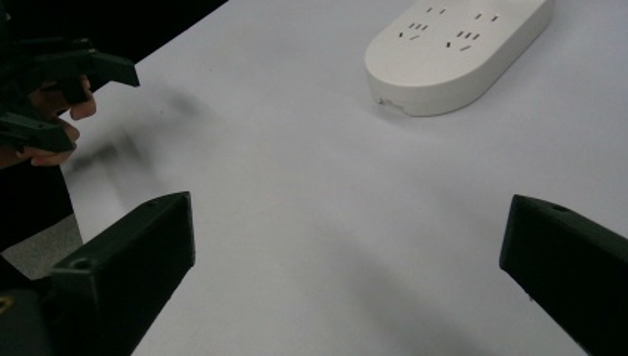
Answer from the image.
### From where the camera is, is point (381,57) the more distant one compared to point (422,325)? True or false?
true

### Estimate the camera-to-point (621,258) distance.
61 millimetres

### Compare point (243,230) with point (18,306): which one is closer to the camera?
point (18,306)

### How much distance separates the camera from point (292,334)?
182 millimetres

